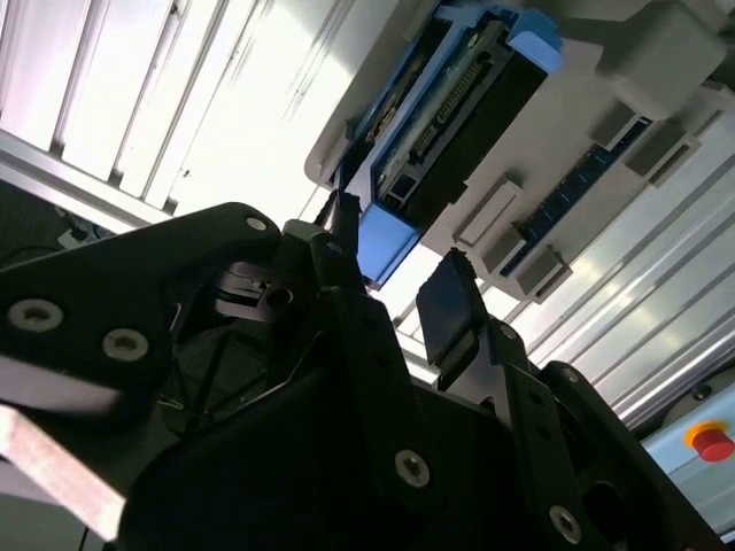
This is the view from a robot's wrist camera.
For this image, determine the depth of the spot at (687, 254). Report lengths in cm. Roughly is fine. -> Roughly 36 centimetres from the viewpoint.
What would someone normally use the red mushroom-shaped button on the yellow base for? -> A button like that is normally pressed to stop a machine quickly in an emergency.
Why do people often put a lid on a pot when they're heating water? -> A lid traps heat and steam, so the water boils sooner.
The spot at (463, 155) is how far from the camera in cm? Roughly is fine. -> Looks like 15 centimetres.
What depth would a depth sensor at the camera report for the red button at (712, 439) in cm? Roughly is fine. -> About 39 centimetres.
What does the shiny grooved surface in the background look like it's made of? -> Metal, probably aluminium.
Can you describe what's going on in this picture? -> A black robotic gripper with two fingers reaches toward a grey fixture that holds a blue-framed part with a connector. The fixture sits on a bright, slotted metal surface, and the whole view is tilted. Part of a light blue panel shows at the right edge.
